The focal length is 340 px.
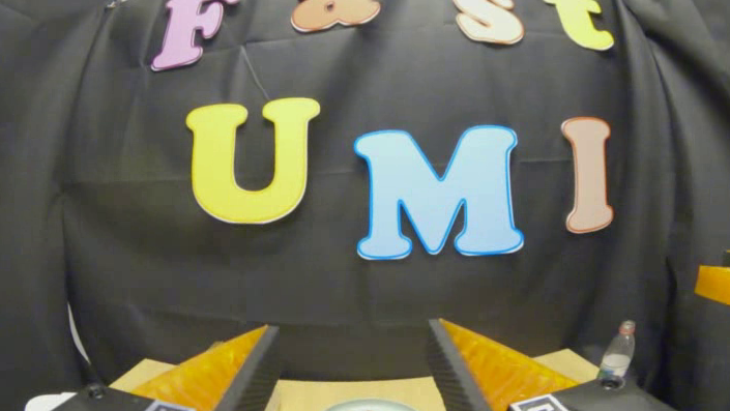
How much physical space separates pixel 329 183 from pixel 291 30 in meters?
0.493

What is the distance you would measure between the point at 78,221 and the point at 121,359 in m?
0.522

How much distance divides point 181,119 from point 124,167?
0.226 metres

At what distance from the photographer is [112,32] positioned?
2.469 ft

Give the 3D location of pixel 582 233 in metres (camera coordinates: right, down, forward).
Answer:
(0.525, 0.085, 0.673)

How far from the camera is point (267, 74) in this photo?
756 millimetres

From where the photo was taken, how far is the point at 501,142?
2.324ft

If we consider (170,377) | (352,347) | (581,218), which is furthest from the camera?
(352,347)

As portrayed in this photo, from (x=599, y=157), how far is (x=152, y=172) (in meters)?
1.129

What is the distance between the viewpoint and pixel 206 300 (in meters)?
0.738

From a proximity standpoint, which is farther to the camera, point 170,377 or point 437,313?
point 437,313

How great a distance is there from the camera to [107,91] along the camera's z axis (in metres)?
0.734

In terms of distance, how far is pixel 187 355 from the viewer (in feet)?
2.444

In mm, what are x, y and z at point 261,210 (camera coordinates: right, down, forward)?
(-238, 16, 736)

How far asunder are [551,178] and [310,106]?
610 millimetres

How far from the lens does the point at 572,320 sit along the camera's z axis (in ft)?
2.312

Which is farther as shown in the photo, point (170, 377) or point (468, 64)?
point (468, 64)

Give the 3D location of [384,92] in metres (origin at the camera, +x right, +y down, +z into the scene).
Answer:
(0.049, -0.301, 0.737)

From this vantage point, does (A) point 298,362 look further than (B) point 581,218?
Yes

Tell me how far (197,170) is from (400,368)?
75.8 cm

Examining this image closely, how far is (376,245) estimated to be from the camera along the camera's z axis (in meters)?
0.727

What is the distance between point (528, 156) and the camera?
70.5 centimetres

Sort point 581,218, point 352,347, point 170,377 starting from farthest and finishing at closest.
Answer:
point 352,347 > point 581,218 > point 170,377
